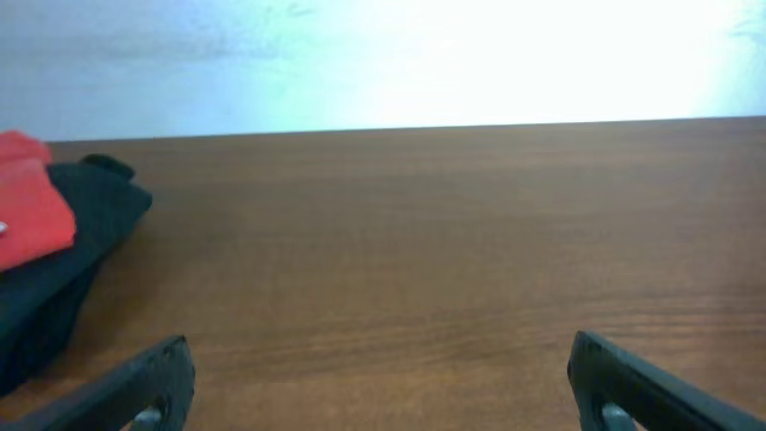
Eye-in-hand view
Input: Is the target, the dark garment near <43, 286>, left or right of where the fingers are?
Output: Left
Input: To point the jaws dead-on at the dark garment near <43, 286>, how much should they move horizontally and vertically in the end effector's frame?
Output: Left 229 mm / down 83 mm
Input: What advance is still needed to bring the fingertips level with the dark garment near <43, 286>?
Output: 139 mm
